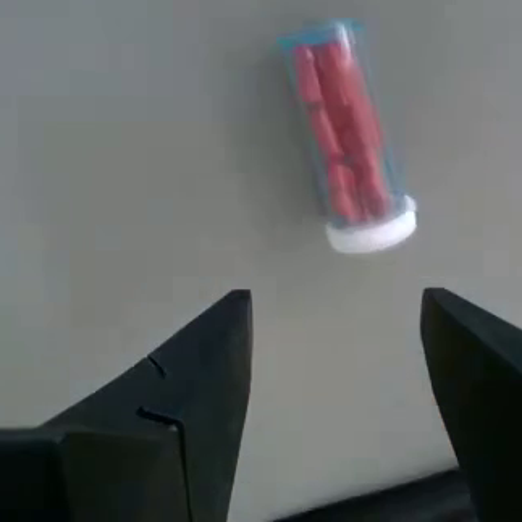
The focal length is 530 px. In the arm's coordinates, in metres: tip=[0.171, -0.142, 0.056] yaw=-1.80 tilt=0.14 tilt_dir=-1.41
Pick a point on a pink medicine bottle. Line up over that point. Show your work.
Pink medicine bottle: pixel (341, 131)
Going straight down, the gripper lands at: (301, 229)
Gap right in the image ≈ 0.009 m
Gap up in the image ≈ 0.032 m
Image right, in the arm's axes = (cos(yaw), sin(yaw)) = (cos(-1.80), sin(-1.80)) = (-0.227, -0.974)
Image up, in the arm's axes = (-sin(yaw), cos(yaw)) = (0.974, -0.227)
Move = gap right × image right + gap up × image up = 0.009 × (-0.227, -0.974) + 0.032 × (0.974, -0.227) = (0.029, -0.016) m
Target = tip + move = (0.171, -0.142) + (0.029, -0.016) = (0.200, -0.158) m
Distance to move = √(0.029² + (-0.016)²) = 0.033 m
Lined up before the move (within 0.02 m)? 0.033 ≥ 0.02, so no
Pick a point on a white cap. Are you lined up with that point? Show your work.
White cap: pixel (370, 231)
Going straight down, the gripper lands at: (301, 229)
Gap right in the image ≈ 0.016 m
Gap up in the image ≈ 0.005 m
Image right, in the arm's axes = (cos(yaw), sin(yaw)) = (cos(-1.80), sin(-1.80)) = (-0.227, -0.974)
Image up, in the arm's axes = (-sin(yaw), cos(yaw)) = (0.974, -0.227)
Move = gap right × image right + gap up × image up = 0.016 × (-0.227, -0.974) + 0.005 × (0.974, -0.227) = (0.001, -0.017) m
Target = tip + move = (0.171, -0.142) + (0.001, -0.017) = (0.172, -0.159) m
Distance to move = √(0.001² + (-0.017)²) = 0.017 m
Lined up (within 0.02 m)? 0.017 < 0.02, so yes
